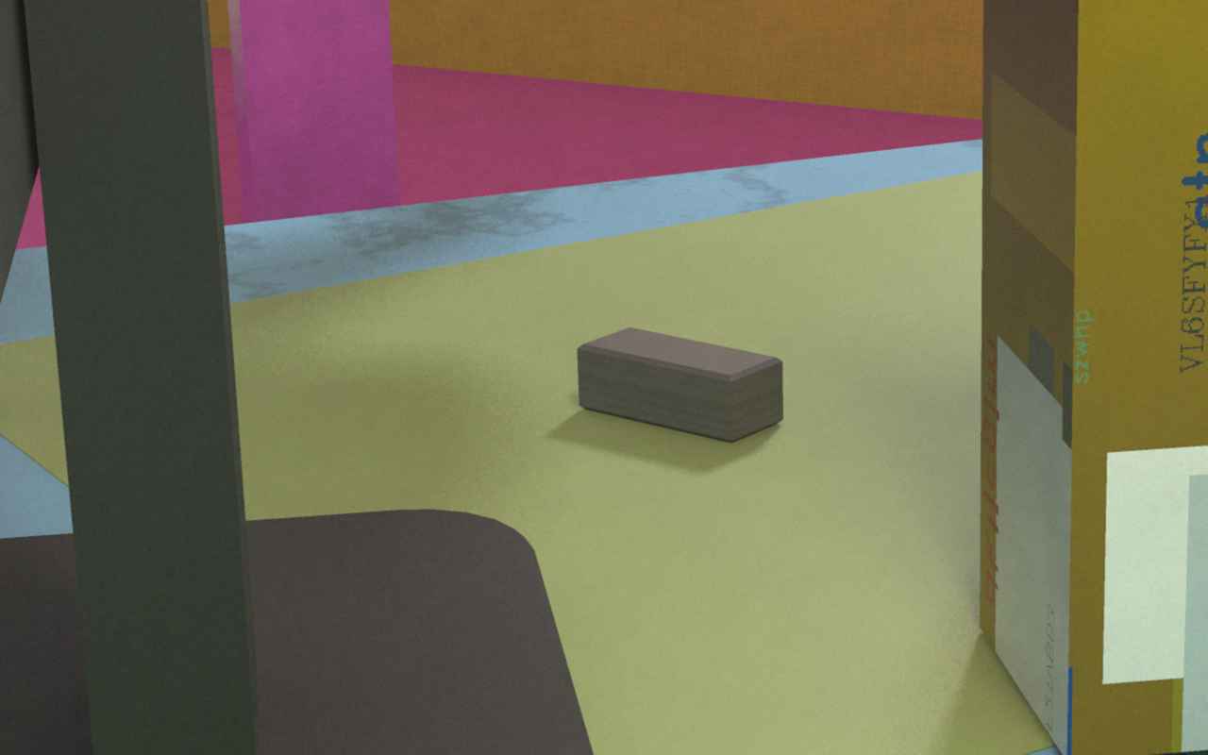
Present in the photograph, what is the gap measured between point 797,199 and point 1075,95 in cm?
42.0

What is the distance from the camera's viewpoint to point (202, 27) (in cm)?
42.1

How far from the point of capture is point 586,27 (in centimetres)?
452.0

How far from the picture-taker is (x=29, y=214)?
3.826 m

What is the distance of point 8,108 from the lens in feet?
1.307

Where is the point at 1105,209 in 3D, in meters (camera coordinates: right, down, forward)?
(0.079, -0.026, 0.459)

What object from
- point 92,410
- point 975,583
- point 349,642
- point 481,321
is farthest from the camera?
point 481,321

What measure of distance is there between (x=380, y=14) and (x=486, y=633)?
306.1 cm

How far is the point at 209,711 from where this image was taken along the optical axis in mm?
452

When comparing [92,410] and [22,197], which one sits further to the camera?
[92,410]

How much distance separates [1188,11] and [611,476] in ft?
0.719

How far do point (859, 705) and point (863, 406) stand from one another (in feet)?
0.566

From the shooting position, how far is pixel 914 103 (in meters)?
4.244

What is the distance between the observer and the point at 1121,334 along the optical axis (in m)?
0.465

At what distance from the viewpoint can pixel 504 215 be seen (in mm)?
866

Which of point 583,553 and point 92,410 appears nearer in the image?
point 92,410

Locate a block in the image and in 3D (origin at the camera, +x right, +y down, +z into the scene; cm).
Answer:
(680, 384), at (1.7, 0.2, 65.9)

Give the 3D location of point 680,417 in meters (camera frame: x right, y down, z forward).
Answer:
(0.017, 0.009, 0.661)
